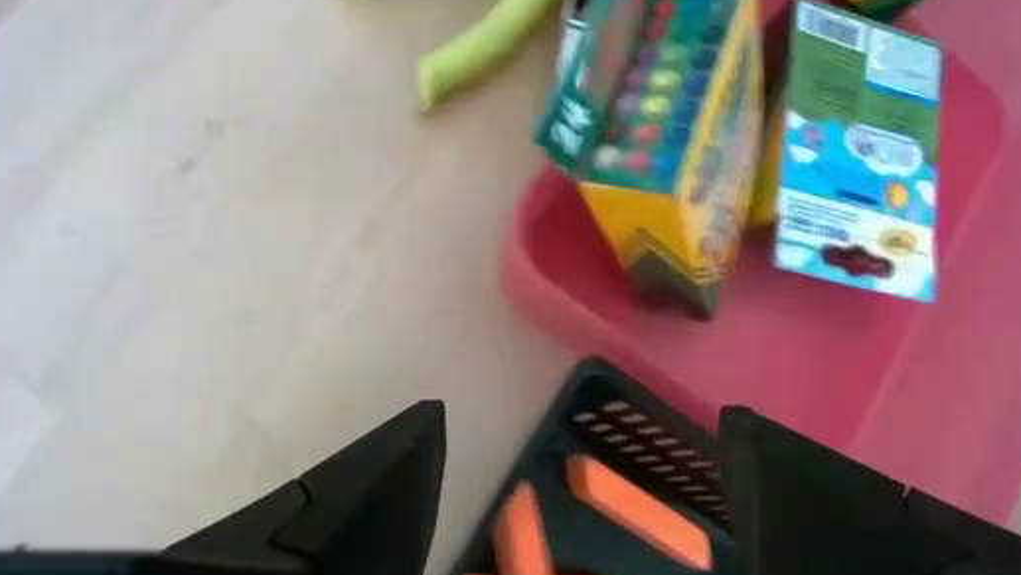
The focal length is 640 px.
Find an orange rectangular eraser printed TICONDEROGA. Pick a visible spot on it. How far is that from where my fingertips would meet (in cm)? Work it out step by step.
Where the fingertips would meet: pixel (578, 430), depth ≈ 11.0 cm
Orange rectangular eraser printed TICONDEROGA: pixel (603, 489), depth ≈ 22.6 cm
Ahead = object depth - fingertip depth = 22.6 - 11.0 = 11.6 cm
Right of the fingertips ≈ 2.0 cm
Down from the fingertips ≈ 4.1 cm
Distance = √(ahead² + right² + down²) = √(11.6² + 2.0² + 4.1²) = 12.5 cm
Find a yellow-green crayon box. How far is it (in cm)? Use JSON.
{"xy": [656, 103], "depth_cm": 16.9}
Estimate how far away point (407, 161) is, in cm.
24.0
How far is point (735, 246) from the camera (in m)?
0.247
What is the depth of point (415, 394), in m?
0.230
